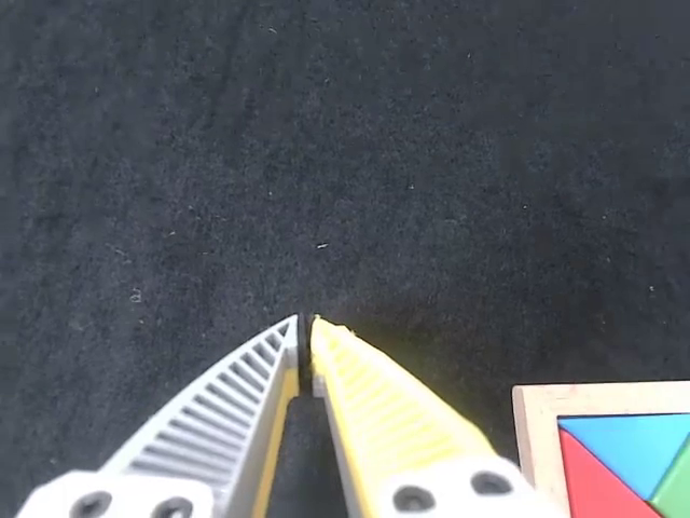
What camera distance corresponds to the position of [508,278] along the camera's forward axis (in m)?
0.179

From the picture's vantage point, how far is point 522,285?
179 millimetres

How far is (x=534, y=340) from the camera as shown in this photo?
0.174m

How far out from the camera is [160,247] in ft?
0.569

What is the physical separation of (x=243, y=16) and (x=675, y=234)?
193 millimetres

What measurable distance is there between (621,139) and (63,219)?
0.216 m

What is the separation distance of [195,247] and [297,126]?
61mm

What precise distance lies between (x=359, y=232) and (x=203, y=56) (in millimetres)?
96

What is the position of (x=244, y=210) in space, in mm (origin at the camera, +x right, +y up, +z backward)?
(-33, 15, -180)

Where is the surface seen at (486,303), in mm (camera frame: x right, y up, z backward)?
(55, -18, -176)

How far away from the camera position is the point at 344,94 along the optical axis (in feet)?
0.647

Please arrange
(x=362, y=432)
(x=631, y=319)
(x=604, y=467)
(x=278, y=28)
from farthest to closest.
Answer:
(x=278, y=28)
(x=631, y=319)
(x=604, y=467)
(x=362, y=432)

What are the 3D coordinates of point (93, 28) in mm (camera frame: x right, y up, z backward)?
(-96, 90, -197)

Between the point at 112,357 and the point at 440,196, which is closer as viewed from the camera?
the point at 112,357

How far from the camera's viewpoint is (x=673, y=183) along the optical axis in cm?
19.6

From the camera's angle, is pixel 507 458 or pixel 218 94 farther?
pixel 218 94

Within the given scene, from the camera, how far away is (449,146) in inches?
7.61

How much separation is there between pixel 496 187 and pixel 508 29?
7.5cm

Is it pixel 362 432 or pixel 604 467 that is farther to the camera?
pixel 604 467

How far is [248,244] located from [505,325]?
0.096 m

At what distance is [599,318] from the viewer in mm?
178

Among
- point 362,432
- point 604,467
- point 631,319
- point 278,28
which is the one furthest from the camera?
point 278,28

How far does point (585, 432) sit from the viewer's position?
0.158 m
